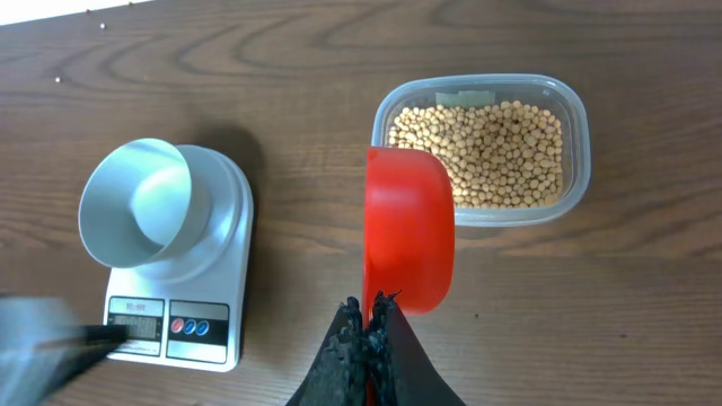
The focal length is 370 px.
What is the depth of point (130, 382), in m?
0.372
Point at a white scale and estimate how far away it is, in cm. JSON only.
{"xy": [174, 298], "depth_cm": 36.1}
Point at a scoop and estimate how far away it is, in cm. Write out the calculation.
Position in the image: (410, 201)
Opposite edges: (364, 236), (453, 238)
Apparent size = √((453 − 364)² + (238 − 236)²) = 89 px
Physical size ≈ 2.7 cm
Distance from the camera = focal length × physical size ÷ apparent size = 370 × 2.7 ÷ 89 = 11.2 cm
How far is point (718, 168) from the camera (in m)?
0.303
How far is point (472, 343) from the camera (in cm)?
31.1
